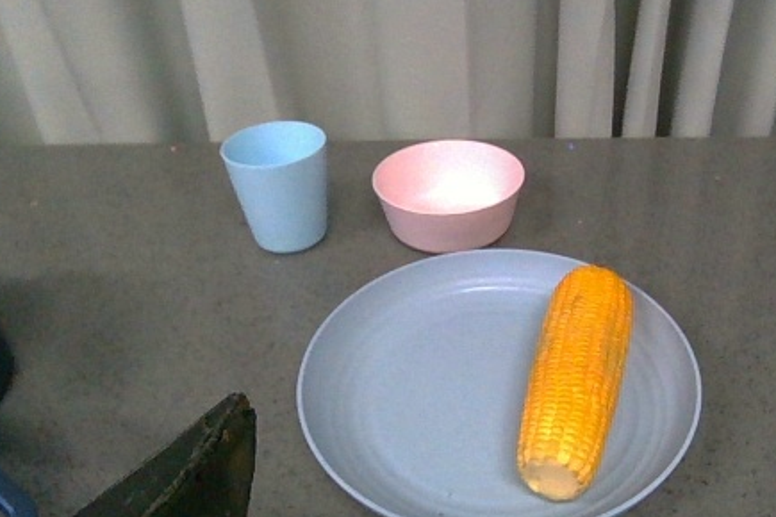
Is the ribbed yellow-orange corn farther from the left or right edge of the photo? Format: JSON
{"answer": "left"}
When the gripper slides sideways to push the ribbed yellow-orange corn, which side of the gripper trails, right or left, from the camera's view? Format: JSON
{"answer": "left"}
